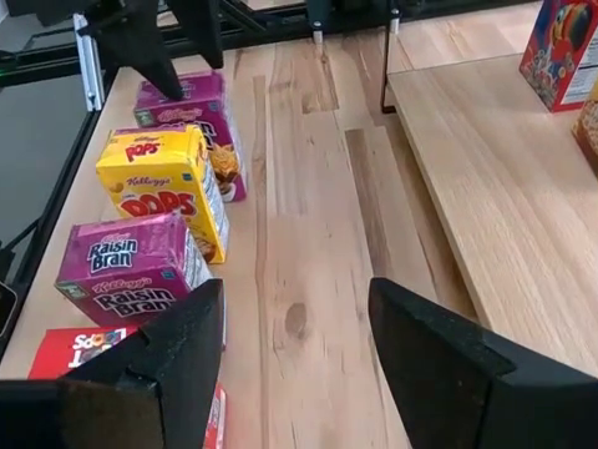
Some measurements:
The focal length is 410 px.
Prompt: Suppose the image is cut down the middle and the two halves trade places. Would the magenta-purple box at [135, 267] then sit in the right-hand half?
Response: yes

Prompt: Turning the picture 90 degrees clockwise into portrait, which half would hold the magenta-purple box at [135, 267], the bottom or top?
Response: top

